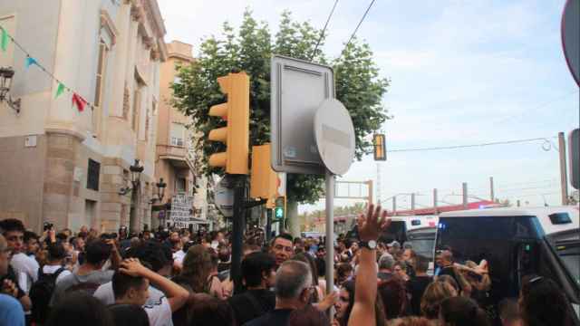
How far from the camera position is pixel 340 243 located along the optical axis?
15086 millimetres

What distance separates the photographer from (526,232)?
26.2ft

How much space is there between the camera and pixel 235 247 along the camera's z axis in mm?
4855

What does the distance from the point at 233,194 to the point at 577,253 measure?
210 inches

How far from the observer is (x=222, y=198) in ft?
19.9

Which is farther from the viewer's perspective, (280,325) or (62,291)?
(62,291)

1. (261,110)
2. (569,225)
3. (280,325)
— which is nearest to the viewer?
(280,325)

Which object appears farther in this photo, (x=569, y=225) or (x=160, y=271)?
(x=569, y=225)

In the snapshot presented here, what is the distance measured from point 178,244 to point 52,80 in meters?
8.90

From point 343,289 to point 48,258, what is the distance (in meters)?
4.05

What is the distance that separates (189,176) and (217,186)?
43470 millimetres

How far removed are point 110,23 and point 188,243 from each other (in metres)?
12.8

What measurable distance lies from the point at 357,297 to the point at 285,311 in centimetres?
56

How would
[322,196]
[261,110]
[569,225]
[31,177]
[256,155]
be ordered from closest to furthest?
1. [256,155]
2. [569,225]
3. [31,177]
4. [261,110]
5. [322,196]

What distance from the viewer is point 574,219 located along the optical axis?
7758 millimetres

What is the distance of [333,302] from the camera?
3.46 metres

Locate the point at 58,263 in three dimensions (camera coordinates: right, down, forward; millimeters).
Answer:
(-2682, 1170, 5930)

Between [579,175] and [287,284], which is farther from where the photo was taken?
[287,284]

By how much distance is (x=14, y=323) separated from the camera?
3127mm

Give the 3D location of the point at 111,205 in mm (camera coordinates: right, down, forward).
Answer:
(-7332, 1735, 21078)

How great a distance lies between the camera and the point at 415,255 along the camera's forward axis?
21.9 ft

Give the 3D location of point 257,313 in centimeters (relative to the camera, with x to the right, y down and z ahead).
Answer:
(-23, 110, 374)

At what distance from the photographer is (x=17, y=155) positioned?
53.0ft
